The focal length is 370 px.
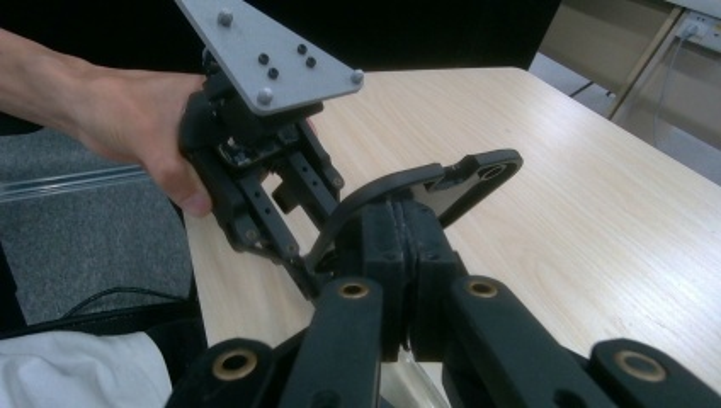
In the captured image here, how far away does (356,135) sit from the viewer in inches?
16.17

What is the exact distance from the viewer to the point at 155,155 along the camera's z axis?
0.594 ft

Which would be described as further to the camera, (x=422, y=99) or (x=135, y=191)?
(x=135, y=191)

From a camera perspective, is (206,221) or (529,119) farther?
(529,119)

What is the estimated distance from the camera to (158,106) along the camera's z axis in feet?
0.636

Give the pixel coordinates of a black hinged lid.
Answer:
(442, 182)

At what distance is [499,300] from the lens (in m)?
0.065

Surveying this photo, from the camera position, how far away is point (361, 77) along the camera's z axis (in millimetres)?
173

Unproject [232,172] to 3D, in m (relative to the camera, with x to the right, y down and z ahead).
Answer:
(-0.066, -0.016, 0.190)

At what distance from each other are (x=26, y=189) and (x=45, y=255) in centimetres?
29.7

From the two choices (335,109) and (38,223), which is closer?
(335,109)

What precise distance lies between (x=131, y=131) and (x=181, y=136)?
28mm

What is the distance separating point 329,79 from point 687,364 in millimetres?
307

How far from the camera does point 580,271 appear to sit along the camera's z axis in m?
0.307

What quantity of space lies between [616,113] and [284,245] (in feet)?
5.467

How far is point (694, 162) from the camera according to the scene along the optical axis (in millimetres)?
1272

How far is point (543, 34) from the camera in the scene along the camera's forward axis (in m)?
1.246

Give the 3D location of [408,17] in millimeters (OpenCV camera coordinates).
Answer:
(138, -522, 1032)
